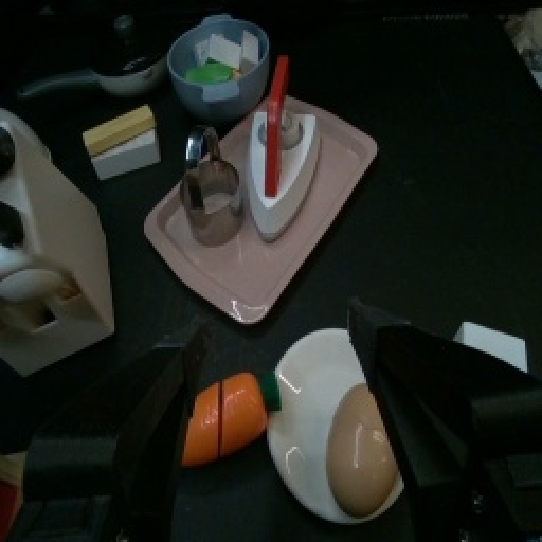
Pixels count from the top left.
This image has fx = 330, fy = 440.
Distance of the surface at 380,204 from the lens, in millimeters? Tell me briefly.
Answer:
The surface at 380,204 is at a depth of 352 mm.
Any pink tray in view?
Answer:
yes
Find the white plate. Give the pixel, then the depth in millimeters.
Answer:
320,377, 265 mm
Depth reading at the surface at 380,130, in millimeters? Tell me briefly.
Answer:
The surface at 380,130 is at a depth of 407 mm.
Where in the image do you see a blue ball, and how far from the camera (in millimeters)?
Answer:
I'd need a view that shows the blue ball, and this one doesn't.
